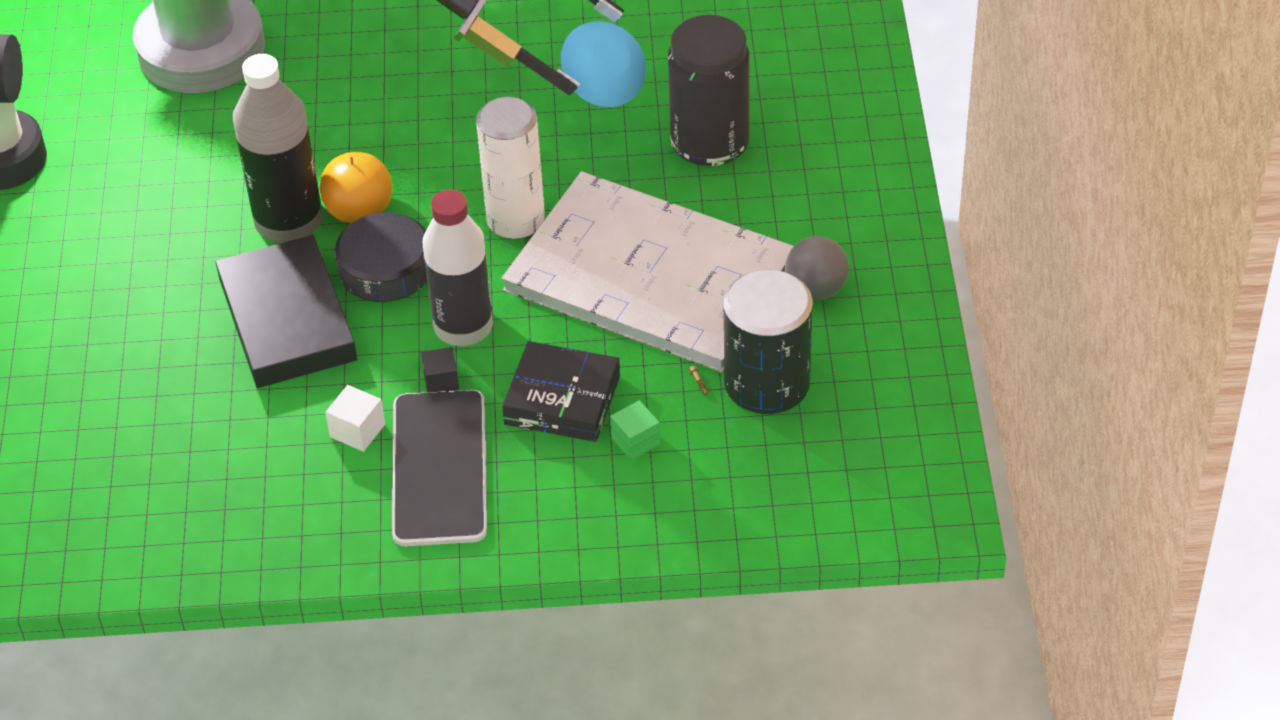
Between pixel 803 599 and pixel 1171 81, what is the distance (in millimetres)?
1033

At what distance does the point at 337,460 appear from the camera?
2237mm

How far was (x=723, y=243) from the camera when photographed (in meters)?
2.368

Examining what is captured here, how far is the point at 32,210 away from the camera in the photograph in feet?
8.018

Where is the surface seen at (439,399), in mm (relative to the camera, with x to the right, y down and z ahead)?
(-172, 34, 2268)

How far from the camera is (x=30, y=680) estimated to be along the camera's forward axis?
2923mm

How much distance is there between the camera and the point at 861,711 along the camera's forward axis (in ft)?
9.396

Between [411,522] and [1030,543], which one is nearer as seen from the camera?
[411,522]

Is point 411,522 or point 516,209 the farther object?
point 516,209

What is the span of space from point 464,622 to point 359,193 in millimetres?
733

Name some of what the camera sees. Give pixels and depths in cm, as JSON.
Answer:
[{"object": "can", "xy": [511, 167], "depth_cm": 232.8}, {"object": "bottle", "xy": [276, 154], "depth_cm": 232.4}]

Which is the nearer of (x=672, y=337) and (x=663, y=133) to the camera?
(x=672, y=337)

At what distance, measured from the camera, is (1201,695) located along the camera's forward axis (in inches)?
112.79

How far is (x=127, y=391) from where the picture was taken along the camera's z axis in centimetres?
229.5

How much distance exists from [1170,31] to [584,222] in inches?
22.76

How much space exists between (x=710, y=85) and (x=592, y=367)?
0.966 ft

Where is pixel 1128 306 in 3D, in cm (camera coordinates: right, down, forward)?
(42.7, -4.7, 230.8)

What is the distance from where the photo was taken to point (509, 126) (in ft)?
7.565
